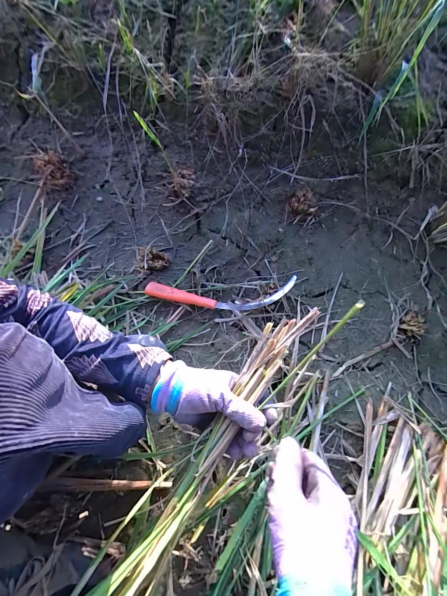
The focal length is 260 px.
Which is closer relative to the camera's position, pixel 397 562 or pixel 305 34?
pixel 397 562

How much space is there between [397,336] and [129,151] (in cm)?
63.7

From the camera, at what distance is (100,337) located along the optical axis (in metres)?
0.316

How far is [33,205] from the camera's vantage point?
52.8 cm

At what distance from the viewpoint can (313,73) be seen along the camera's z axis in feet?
1.319

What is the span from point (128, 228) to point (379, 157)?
0.506 meters

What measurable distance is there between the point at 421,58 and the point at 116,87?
1.856ft

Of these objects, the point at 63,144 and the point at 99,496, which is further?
the point at 63,144

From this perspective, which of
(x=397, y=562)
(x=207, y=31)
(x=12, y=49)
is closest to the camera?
(x=397, y=562)

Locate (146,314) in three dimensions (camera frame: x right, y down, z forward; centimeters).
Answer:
(-15.1, 3.3, 50.6)

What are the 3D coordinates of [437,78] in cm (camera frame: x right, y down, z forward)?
(38.7, -39.7, 46.4)

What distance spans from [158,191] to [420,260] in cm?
53.6

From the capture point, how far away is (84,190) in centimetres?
54.0

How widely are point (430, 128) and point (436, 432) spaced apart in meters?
0.501

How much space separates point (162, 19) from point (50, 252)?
1.571 ft

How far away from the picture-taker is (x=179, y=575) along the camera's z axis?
0.365 metres

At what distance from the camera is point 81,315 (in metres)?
0.328

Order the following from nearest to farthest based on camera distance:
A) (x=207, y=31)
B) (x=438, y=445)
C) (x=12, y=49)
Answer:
(x=438, y=445) < (x=207, y=31) < (x=12, y=49)

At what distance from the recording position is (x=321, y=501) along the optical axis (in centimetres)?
21.7

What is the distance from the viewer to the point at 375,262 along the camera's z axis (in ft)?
1.661

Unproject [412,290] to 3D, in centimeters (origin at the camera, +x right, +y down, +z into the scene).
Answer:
(35.7, -1.3, 48.5)

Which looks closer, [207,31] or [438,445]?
[438,445]

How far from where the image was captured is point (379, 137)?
0.467 metres
